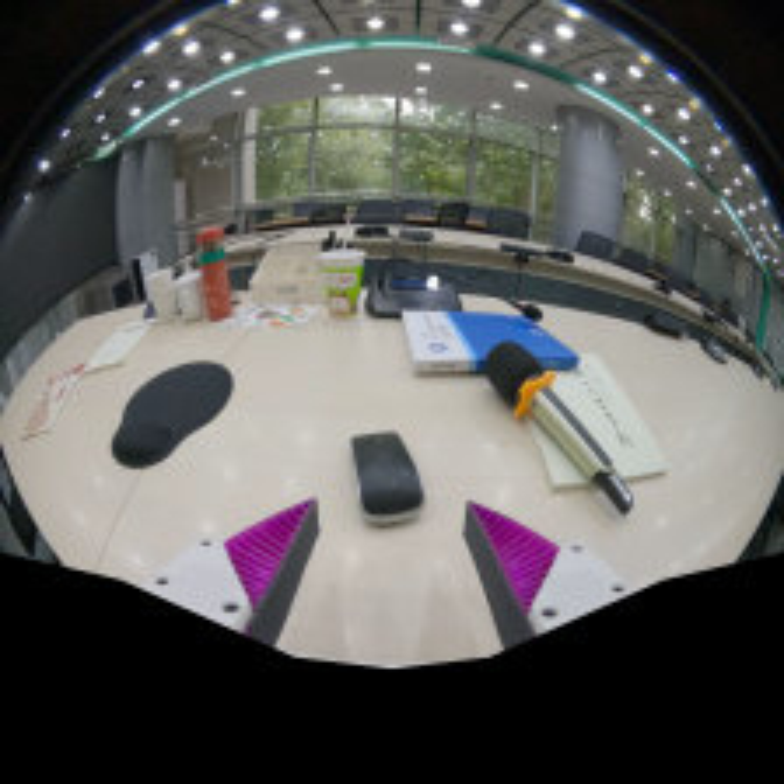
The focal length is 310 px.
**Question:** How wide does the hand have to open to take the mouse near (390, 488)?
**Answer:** 5.4 cm wide.

